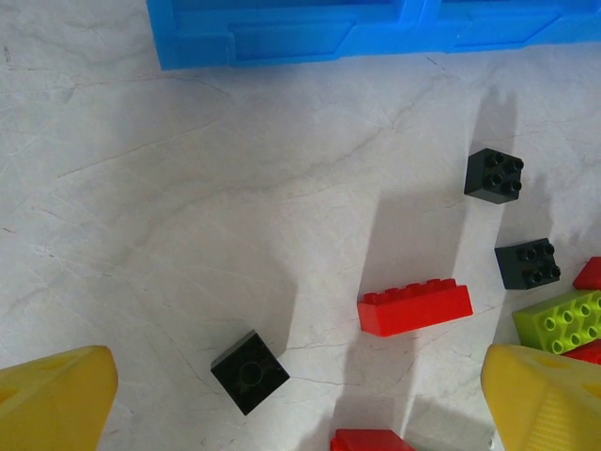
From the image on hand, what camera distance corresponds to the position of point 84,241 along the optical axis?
0.217 m

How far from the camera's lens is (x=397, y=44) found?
240 millimetres

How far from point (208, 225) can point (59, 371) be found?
161mm

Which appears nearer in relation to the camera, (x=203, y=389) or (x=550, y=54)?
(x=203, y=389)

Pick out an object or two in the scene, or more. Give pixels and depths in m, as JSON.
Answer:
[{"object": "black brick", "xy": [250, 370], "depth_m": 0.205}]

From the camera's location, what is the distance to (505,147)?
0.290 m

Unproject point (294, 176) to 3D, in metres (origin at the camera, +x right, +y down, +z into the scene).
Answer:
(0.000, -0.034, 0.250)

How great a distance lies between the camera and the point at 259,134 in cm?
24.9

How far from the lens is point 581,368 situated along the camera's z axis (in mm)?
75

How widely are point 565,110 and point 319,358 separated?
0.290 metres

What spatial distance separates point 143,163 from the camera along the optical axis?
0.230m

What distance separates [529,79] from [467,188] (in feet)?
0.393

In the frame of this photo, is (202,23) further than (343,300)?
No

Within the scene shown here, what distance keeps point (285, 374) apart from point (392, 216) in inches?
5.05

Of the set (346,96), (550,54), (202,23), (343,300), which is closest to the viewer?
(202,23)

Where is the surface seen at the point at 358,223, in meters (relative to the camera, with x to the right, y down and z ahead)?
(0.044, -0.002, 0.255)

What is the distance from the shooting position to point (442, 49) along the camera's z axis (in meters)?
0.259

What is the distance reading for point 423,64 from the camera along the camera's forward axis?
0.934 ft
